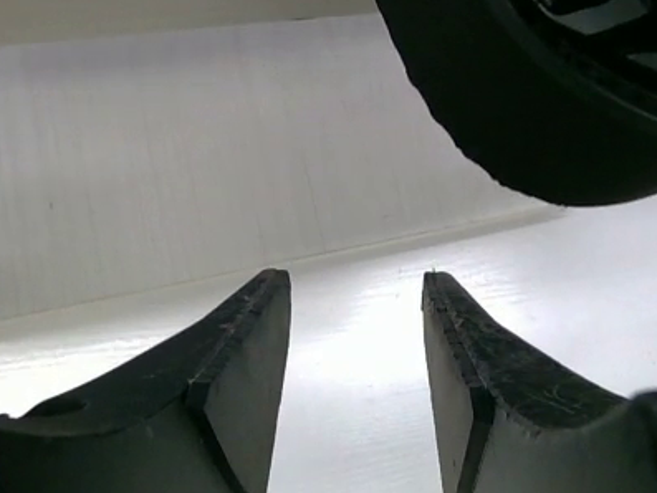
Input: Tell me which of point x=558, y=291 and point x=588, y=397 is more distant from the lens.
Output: point x=558, y=291
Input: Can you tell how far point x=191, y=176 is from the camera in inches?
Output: 15.2 inches
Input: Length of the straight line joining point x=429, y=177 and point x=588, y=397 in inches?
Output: 13.7 inches
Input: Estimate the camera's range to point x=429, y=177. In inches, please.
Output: 16.3 inches
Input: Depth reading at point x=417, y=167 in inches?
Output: 16.3 inches
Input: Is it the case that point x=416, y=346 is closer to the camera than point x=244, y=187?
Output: no
